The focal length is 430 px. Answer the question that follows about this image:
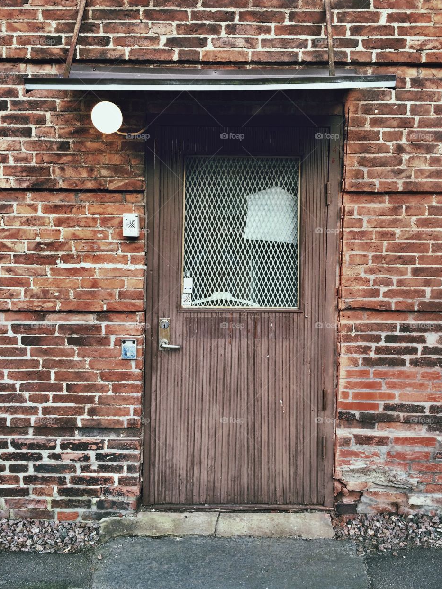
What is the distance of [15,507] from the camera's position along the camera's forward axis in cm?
295

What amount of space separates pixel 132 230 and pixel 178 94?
97 centimetres

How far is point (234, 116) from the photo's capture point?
116 inches

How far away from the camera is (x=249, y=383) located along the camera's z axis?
303 cm

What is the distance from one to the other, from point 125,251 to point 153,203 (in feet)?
1.28

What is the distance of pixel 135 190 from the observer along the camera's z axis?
290 centimetres

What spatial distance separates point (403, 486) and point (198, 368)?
5.36 feet

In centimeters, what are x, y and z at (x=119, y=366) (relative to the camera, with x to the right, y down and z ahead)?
(-70, 50, 294)

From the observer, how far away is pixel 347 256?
9.57 ft

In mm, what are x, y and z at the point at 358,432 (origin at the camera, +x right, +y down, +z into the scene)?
(958, 957, 2960)

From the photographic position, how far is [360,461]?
9.69 feet

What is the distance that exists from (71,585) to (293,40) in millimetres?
3605

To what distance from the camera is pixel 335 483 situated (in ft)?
9.83

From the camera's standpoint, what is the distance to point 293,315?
303 centimetres

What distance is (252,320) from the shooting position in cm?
303

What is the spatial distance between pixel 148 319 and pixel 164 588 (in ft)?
5.27

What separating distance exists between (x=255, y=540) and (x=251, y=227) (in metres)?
2.08

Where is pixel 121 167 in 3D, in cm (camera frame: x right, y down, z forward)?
(-68, -86, 290)
